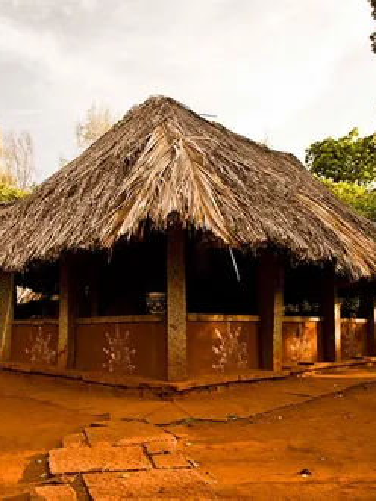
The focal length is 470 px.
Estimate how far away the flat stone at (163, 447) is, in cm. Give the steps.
Endpoints: (145, 448), (177, 446)
Physical size ≈ 24.4 cm
Apparent size = √((177 − 145)² + (448 − 446)²) = 32 px
Depth = focal length × physical size / apparent size = 470 × 24.4 / 32 = 358.4 cm
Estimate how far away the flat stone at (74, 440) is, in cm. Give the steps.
Endpoints: (61, 443), (87, 438)
Physical size ≈ 21.3 cm
Apparent size = √((87 − 61)² + (443 − 438)²) = 26 px
Depth = focal length × physical size / apparent size = 470 × 21.3 / 26 = 385.0 cm
